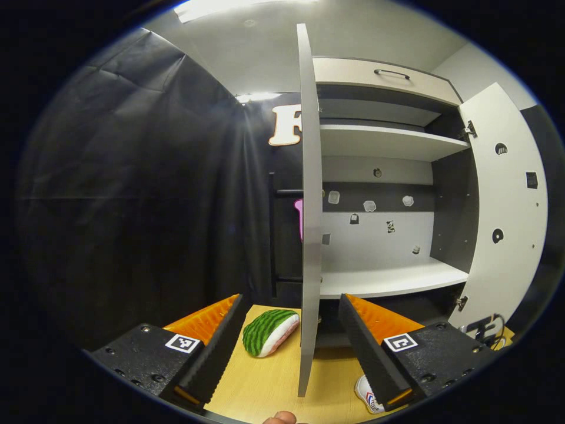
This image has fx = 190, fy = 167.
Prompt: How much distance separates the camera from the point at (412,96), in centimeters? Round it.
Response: approximately 35 cm

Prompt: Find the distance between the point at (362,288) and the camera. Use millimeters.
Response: approximately 402 mm

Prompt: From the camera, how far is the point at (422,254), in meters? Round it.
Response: approximately 0.56 m

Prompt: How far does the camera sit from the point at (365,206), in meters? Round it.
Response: approximately 0.61 m

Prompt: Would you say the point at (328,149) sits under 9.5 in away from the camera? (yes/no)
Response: no

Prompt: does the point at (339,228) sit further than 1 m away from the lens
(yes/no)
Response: no

